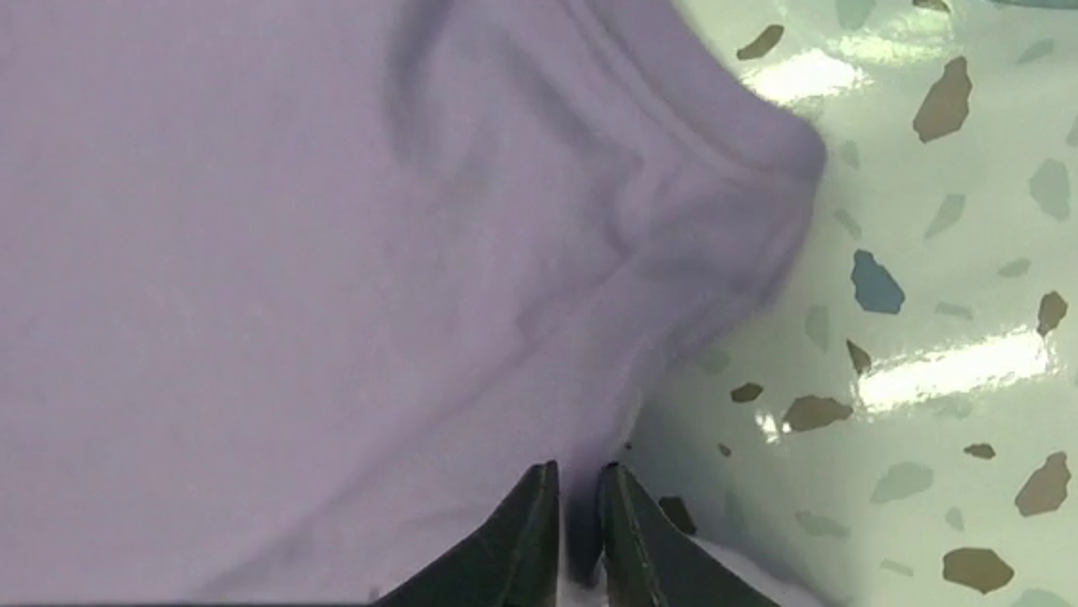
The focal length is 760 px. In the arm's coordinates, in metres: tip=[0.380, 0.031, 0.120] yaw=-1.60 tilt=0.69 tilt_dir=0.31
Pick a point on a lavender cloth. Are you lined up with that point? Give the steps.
Lavender cloth: pixel (351, 213)
Where the gripper would land if lowered straight down: (664, 374)
Gap right in the picture ≈ -0.105 m
Gap up in the picture ≈ 0.050 m
Picture right, in the arm's axes = (cos(yaw), sin(yaw)) = (cos(-1.60), sin(-1.60)) = (-0.029, -1.000)
Picture up, in the arm's axes = (-sin(yaw), cos(yaw)) = (1.000, -0.029)
Move = gap right × picture right + gap up × picture up = -0.105 × (-0.029, -1.000) + 0.050 × (1.000, -0.029) = (0.053, 0.104) m
Goal = tip + move = (0.380, 0.031) + (0.053, 0.104) = (0.433, 0.135) m
Length of the move = √(0.053² + 0.104²) = 0.117 m
Lined up (within 0.02 m)? 0.117 ≥ 0.02, so no
